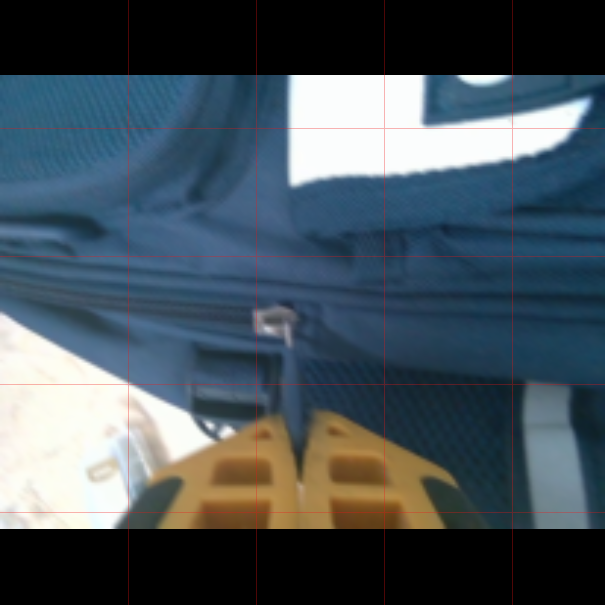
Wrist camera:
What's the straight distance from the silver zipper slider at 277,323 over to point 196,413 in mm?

46 mm

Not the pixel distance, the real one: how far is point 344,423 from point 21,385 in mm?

263 mm

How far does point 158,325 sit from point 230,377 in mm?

30 mm

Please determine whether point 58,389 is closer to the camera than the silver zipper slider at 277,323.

no

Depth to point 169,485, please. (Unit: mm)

61 mm

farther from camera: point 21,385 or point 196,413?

point 21,385

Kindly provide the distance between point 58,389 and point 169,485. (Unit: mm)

222 mm

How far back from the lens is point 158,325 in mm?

126 mm

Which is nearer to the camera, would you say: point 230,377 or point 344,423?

point 344,423

